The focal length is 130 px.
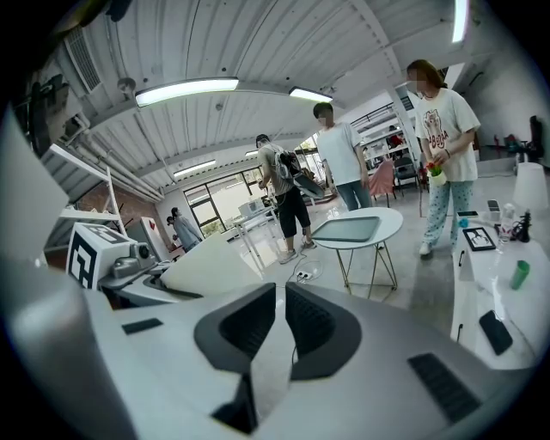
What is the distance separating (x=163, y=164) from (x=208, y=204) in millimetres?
2220

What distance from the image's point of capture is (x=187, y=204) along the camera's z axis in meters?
4.039

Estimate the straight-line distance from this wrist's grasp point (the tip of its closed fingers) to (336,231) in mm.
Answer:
625

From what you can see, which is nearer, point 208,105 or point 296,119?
point 208,105

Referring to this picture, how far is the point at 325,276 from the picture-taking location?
126.9 cm

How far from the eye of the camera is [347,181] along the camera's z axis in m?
1.239

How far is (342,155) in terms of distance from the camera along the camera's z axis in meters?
1.166

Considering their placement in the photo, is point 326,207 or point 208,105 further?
point 326,207

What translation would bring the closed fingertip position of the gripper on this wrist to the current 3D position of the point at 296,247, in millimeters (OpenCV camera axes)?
(310, 445, 2089)

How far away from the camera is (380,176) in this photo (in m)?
1.912

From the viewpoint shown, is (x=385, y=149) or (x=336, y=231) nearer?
(x=336, y=231)

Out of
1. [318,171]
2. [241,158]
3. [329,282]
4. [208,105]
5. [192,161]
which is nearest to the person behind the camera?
[329,282]

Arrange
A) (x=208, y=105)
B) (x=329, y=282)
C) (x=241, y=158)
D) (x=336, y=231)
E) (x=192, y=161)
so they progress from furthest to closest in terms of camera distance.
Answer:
(x=241, y=158)
(x=192, y=161)
(x=208, y=105)
(x=329, y=282)
(x=336, y=231)

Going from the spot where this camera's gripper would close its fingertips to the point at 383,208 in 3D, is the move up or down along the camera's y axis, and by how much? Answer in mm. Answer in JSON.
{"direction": "up", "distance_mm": 114}

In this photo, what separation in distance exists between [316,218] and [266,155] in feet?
7.070

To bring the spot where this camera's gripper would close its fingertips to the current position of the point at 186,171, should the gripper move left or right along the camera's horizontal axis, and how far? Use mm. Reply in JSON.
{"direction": "left", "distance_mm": 2393}

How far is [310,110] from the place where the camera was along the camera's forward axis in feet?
9.425

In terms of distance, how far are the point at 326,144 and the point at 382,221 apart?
1036 millimetres

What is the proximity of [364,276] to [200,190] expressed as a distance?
5.117 meters

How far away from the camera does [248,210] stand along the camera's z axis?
2.288 meters

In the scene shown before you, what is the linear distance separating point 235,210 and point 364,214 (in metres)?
4.431

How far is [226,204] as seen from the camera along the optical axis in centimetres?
451.3

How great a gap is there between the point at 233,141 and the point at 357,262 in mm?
3875

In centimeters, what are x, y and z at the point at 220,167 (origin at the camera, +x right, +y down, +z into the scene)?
(-217.6, -188.9, 438.8)

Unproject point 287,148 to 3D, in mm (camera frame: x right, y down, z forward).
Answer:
(327, -2810, 4846)

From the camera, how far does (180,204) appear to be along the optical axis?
12.846ft

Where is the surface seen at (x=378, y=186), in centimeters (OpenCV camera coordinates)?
(182.8, -57.7, 202.5)
